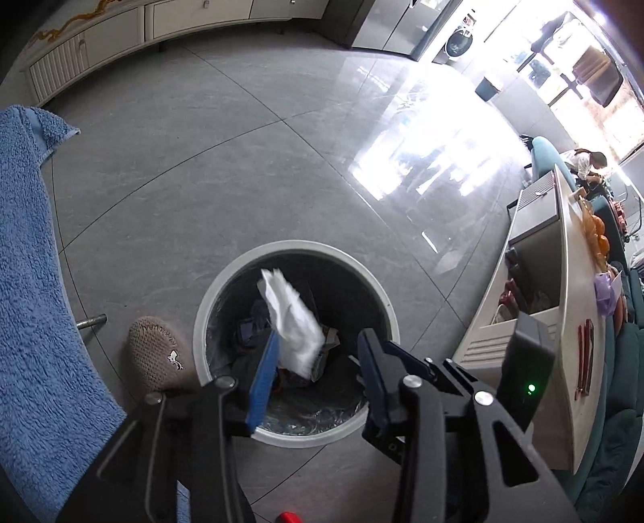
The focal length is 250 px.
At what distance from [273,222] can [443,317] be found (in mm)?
560

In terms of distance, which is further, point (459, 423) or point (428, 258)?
point (428, 258)

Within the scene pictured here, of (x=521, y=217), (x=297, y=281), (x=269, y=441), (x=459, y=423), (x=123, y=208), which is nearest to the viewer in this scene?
(x=459, y=423)

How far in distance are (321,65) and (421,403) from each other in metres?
1.45

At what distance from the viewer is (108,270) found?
0.43 metres

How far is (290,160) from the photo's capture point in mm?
680

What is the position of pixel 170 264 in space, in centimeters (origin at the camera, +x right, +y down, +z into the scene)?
(-33.4, -1.7, 49.0)

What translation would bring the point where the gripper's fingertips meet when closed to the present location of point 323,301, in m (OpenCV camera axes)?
(0.008, 0.013, 0.261)

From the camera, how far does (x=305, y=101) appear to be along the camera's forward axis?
2.645ft

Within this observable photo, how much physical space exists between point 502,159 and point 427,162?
113.3 centimetres

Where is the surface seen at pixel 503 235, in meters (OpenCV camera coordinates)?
(0.913, -0.178, 0.961)

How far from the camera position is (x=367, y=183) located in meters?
0.74

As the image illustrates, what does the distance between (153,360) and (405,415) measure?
0.45m

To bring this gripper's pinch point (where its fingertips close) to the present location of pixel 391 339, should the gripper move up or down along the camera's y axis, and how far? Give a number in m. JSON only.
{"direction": "down", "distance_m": 0.052}

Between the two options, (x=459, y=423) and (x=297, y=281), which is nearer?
(x=459, y=423)

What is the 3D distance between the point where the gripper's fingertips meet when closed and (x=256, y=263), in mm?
179

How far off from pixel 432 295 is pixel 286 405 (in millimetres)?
548

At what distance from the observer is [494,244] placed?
89.7 cm

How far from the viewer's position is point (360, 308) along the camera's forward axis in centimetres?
34.7

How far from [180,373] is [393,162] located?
3.002ft

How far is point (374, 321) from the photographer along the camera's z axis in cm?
32.6

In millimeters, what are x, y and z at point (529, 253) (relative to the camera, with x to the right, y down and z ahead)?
(709, -62, 606)

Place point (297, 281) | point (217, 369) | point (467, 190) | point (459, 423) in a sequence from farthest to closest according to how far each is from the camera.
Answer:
point (467, 190) → point (297, 281) → point (217, 369) → point (459, 423)

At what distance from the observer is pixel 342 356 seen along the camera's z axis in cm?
39.4

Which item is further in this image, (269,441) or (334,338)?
(334,338)

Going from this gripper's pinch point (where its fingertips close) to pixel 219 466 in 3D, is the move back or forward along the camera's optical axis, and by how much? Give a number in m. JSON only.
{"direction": "back", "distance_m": 0.087}

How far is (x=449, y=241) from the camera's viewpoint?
0.79m
